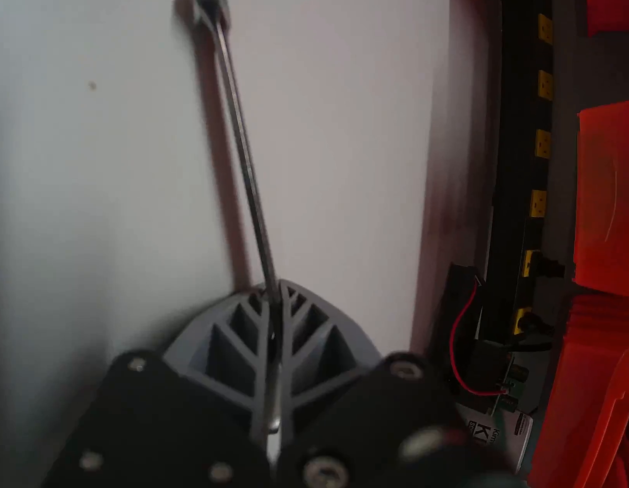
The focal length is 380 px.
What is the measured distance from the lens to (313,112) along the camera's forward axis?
0.124 metres

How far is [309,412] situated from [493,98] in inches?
15.63

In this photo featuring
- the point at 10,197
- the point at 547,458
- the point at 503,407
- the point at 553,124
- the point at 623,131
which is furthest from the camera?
the point at 553,124

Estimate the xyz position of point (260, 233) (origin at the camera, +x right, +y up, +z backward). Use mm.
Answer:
(-14, 2, -102)

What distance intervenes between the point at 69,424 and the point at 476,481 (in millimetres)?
76

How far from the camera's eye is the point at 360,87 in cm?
14.8

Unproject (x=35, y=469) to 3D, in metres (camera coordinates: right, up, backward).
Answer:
(-0.056, -0.049, -0.067)

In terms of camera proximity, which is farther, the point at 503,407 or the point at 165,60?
the point at 503,407

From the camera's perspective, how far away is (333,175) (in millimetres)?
141

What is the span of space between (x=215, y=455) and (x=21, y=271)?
0.046 m

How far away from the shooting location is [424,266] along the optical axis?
24.6 cm

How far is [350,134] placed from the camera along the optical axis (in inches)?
5.76

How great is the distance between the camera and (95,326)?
75mm

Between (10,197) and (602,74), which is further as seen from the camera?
(602,74)

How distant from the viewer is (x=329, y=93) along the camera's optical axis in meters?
0.130

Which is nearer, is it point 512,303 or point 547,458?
point 547,458

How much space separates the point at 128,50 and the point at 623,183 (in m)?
0.197

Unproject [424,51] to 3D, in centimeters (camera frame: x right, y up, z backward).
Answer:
(6.4, 10.7, -20.2)

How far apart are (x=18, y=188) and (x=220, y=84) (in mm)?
53

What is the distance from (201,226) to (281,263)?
0.036 meters

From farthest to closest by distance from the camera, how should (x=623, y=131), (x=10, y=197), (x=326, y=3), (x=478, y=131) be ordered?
1. (x=478, y=131)
2. (x=623, y=131)
3. (x=326, y=3)
4. (x=10, y=197)

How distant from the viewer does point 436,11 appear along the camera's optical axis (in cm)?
21.0

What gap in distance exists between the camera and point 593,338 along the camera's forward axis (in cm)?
18.0
